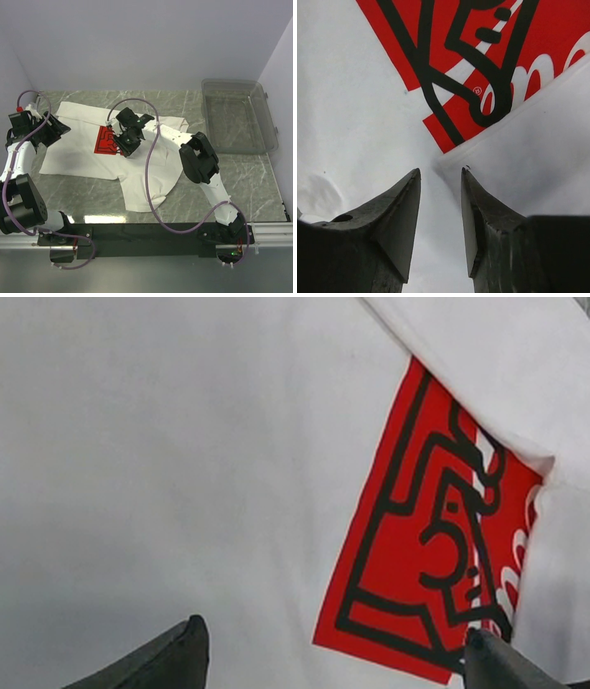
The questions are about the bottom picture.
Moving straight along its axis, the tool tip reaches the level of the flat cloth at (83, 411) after 11.3 centimeters.
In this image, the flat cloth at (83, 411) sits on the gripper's left.
